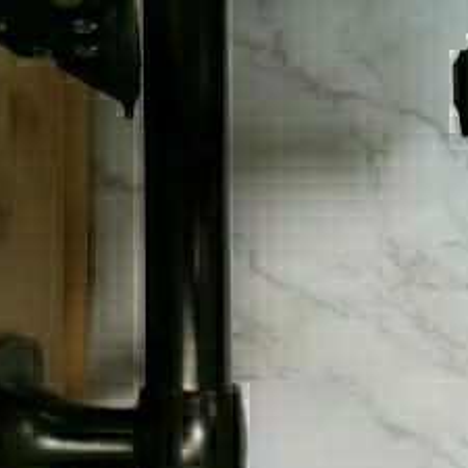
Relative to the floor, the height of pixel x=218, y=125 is 3 inches.
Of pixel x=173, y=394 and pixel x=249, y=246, pixel x=173, y=394 is higher.
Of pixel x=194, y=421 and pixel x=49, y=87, pixel x=194, y=421 is higher.
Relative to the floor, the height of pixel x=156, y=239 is 4 inches.
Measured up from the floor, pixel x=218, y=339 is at 4 inches.
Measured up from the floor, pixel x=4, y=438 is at 4 inches.
